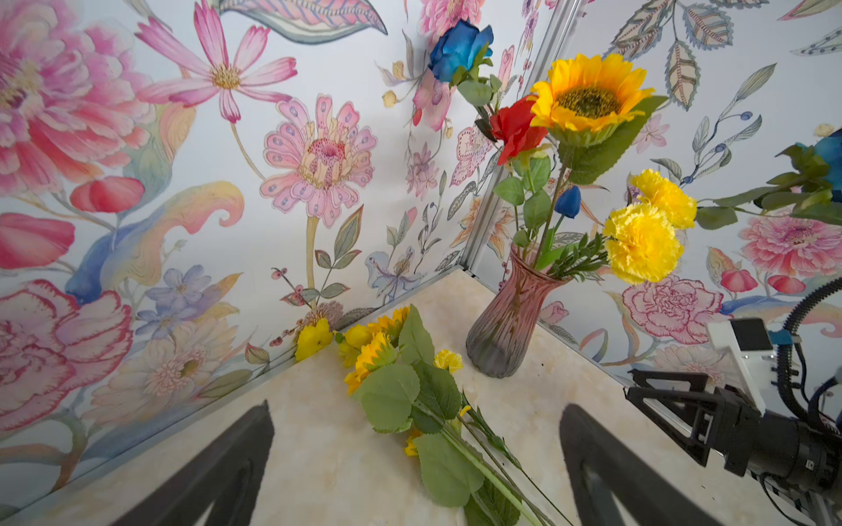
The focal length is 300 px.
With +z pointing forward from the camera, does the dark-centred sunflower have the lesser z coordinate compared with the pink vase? yes
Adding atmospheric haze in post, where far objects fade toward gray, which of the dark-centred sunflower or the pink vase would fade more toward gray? the pink vase
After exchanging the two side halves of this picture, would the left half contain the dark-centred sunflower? yes
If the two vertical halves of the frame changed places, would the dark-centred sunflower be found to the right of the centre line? no
